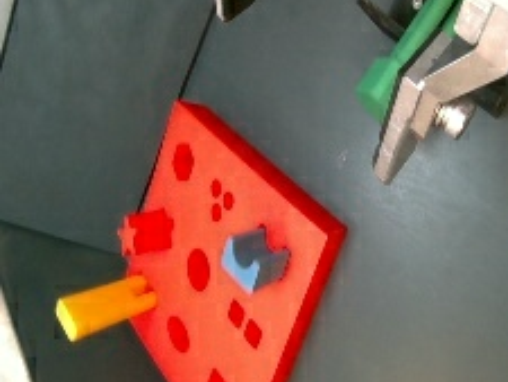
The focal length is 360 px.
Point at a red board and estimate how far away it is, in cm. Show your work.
Location: (226, 351)
Edges: (119, 234), (312, 311)
Span in pixels = √((312 − 119)² + (311 − 234)²) = 208 px
Physical span ≈ 22.4 cm
Distance from the camera = focal length × physical span / span in pixels = 360 × 22.4 / 208 = 38.8 cm
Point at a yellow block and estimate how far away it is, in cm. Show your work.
Location: (89, 313)
Edges: (62, 322), (147, 286)
Span in pixels = √((147 − 62)² + (322 − 286)²) = 92 px
Physical span ≈ 10.1 cm
Distance from the camera = focal length × physical span / span in pixels = 360 × 10.1 / 92 = 39.5 cm
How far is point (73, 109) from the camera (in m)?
0.471
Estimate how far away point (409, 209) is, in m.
0.333
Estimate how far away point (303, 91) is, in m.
0.396
